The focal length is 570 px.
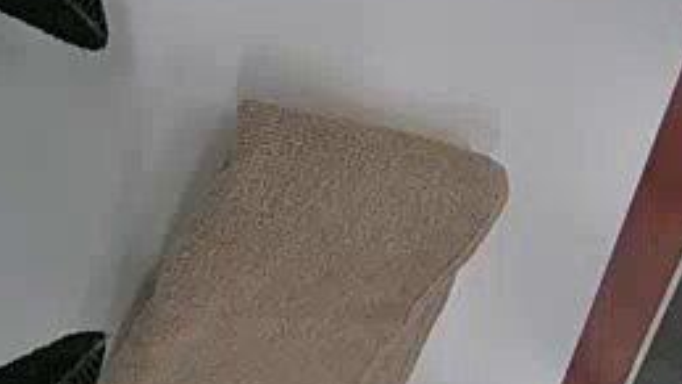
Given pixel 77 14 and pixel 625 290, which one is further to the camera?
pixel 625 290

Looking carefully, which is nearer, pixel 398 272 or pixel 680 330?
pixel 398 272

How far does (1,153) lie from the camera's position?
201mm

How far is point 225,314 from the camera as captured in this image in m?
0.278

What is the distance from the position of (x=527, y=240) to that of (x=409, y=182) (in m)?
0.158

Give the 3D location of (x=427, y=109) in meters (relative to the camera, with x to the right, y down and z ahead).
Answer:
(0.046, -0.044, 0.302)

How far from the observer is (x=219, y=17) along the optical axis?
22.1 centimetres

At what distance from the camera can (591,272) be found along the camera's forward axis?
48.7 cm

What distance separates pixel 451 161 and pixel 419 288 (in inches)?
3.20

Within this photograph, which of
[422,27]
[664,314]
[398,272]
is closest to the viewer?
[422,27]

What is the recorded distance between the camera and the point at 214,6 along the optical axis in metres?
0.218

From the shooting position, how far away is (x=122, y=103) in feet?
0.710

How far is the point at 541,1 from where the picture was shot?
12.20 inches

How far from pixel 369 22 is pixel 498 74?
3.82 inches

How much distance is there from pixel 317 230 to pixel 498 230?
6.24 inches

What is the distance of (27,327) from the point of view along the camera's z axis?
0.777 feet

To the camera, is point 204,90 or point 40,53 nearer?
point 40,53

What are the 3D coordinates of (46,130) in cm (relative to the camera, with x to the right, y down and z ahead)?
(-10.8, -2.3, 20.6)

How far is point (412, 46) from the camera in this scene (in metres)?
0.278

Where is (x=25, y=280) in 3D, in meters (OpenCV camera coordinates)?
(-0.127, 0.036, 0.227)

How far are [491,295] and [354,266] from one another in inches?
6.20

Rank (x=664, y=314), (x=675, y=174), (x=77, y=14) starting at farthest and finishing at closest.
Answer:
(x=664, y=314) > (x=675, y=174) > (x=77, y=14)

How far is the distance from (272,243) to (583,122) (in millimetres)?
234
